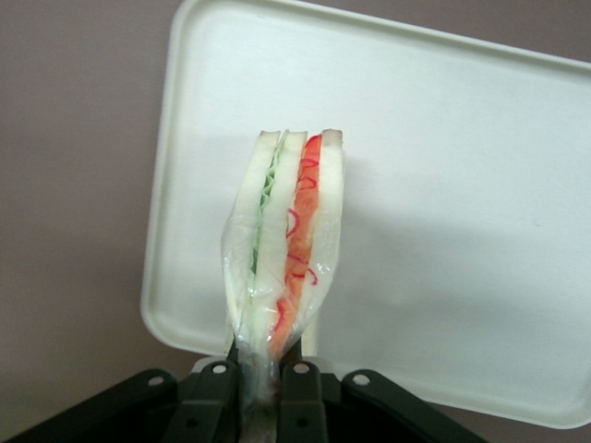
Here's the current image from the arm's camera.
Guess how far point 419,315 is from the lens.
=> Approximately 282 millimeters.
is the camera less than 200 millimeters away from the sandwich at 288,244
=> Yes.
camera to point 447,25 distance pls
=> It's about 235 millimeters away.
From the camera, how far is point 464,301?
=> Depth: 277 millimeters.
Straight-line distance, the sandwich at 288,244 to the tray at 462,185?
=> I get 167 millimeters.
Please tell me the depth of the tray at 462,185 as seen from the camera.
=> Close to 257 millimeters.
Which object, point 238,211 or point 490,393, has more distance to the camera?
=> Point 490,393 is further.
